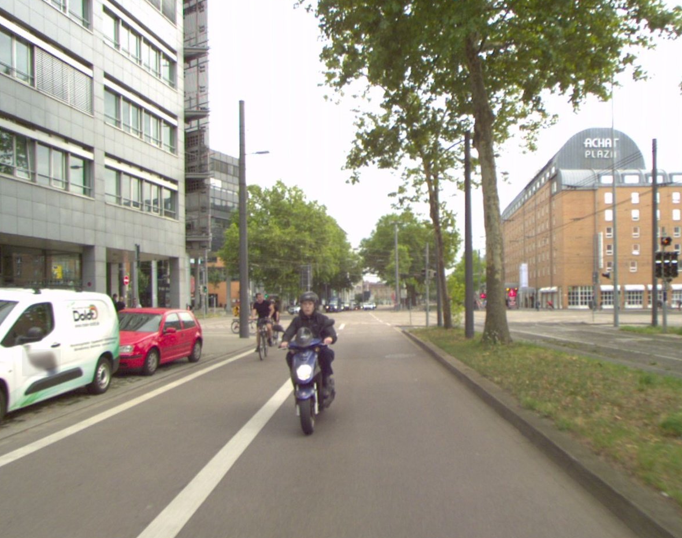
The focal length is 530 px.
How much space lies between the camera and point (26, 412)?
7.17 m

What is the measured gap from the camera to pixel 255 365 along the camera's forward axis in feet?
45.6

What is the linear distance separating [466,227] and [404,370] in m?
7.68

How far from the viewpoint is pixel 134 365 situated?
1100 cm

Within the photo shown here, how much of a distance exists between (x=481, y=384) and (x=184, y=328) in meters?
7.75

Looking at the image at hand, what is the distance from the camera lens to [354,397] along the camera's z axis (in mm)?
8804

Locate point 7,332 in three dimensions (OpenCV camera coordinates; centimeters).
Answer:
(-428, 84, 695)

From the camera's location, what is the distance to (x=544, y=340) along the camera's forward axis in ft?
65.6

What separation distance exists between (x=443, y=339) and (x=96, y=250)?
13826 mm

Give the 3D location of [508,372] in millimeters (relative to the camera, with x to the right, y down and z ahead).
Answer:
(3220, 1966, 9743)

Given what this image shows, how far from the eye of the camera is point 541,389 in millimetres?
7880

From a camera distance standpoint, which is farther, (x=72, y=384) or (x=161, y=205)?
(x=161, y=205)

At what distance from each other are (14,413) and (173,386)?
408 cm

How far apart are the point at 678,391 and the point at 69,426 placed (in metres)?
9.55

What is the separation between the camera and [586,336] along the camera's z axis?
70.4 feet

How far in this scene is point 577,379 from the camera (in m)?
8.77

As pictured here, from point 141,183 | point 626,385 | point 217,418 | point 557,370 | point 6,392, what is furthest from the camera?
point 141,183

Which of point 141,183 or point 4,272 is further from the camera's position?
point 141,183

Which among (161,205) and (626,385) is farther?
(161,205)

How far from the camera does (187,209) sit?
29292 millimetres

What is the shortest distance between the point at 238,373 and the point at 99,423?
490 cm

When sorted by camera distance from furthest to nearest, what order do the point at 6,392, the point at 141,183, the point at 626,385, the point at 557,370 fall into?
1. the point at 141,183
2. the point at 557,370
3. the point at 626,385
4. the point at 6,392

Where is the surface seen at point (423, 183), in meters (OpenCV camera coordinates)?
(3.77, -3.80, 23.77)
